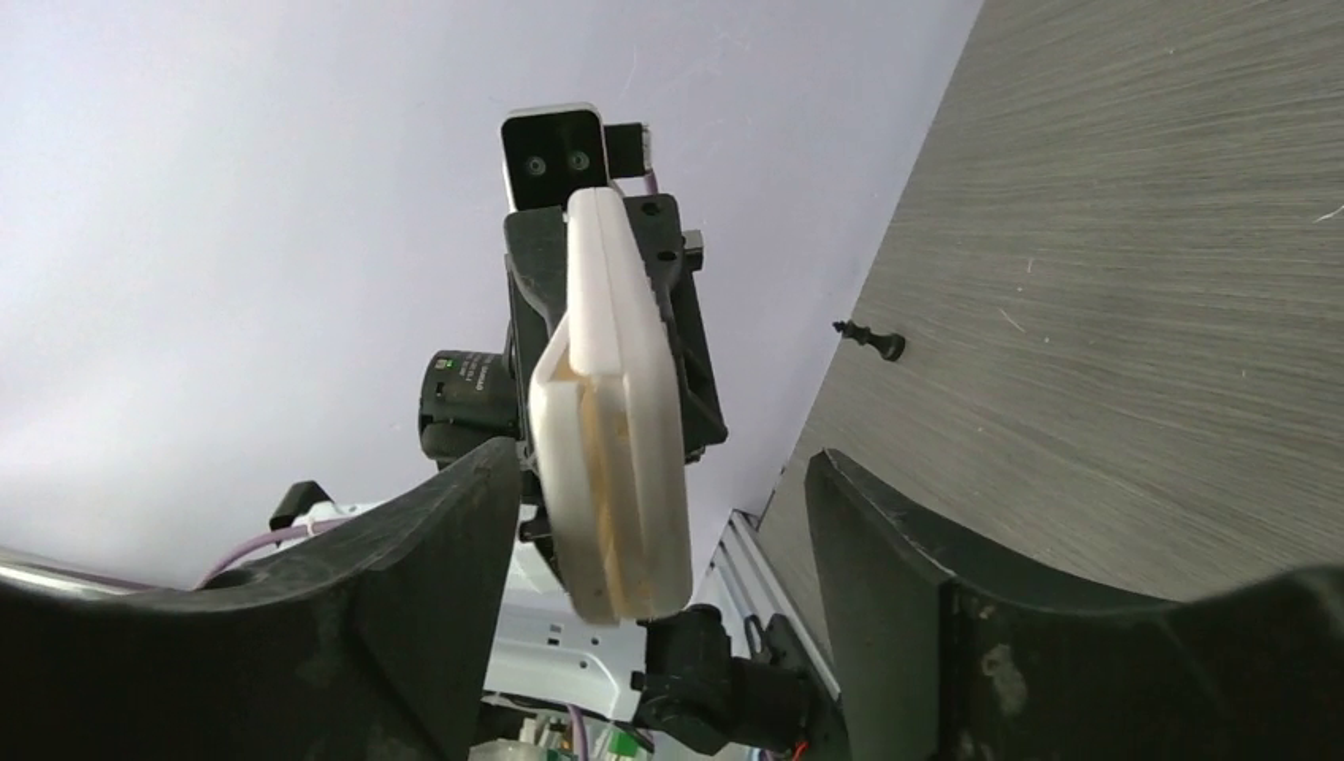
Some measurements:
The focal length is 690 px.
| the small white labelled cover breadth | 24 millimeters |
